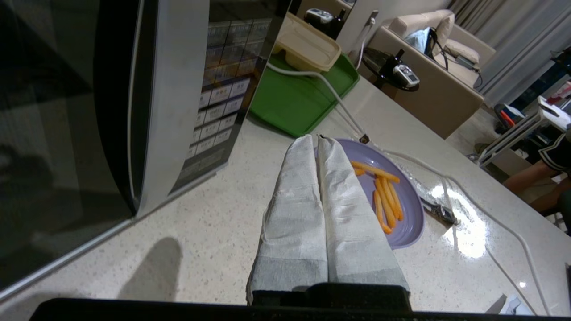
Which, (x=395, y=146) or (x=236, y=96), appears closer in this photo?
(x=236, y=96)

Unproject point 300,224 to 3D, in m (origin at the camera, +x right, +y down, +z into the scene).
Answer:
(0.004, 0.018, 0.083)

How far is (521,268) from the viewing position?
48.1 cm

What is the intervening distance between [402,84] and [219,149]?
113.5 cm

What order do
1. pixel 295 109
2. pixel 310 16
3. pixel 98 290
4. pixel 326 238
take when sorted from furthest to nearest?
1. pixel 310 16
2. pixel 295 109
3. pixel 98 290
4. pixel 326 238

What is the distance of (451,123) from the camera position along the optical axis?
140.3 cm

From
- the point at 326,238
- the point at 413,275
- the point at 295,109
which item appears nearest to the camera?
the point at 326,238

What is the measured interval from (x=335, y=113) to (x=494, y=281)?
1.222ft

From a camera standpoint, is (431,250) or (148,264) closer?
(148,264)

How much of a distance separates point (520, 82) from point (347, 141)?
7.375 feet

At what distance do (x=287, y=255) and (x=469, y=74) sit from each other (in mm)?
2150

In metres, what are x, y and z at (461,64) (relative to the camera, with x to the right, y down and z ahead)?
(1.133, -0.622, 1.846)

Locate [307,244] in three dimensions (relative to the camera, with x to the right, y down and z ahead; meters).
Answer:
(0.006, 0.023, 0.078)

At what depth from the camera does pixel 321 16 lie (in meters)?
1.213

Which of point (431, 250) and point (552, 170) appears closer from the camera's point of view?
point (431, 250)

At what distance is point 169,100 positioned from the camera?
158 mm

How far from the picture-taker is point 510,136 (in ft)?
5.129

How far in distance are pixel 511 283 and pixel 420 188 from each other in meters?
0.194

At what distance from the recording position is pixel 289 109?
49.9 centimetres

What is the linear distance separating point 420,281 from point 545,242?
0.381m

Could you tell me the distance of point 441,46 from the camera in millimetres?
1738

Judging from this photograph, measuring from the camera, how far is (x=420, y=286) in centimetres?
37.4

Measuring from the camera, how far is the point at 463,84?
4.274 feet
